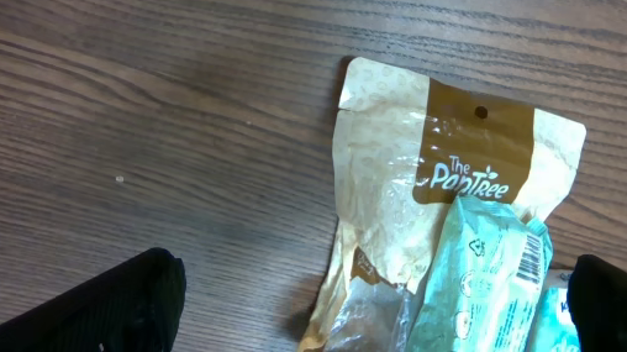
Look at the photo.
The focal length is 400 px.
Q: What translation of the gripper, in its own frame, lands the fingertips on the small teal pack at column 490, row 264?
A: 5.9 cm to the right, 7.6 cm down and 8.0 cm forward
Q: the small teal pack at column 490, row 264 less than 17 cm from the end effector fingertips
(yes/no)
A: yes
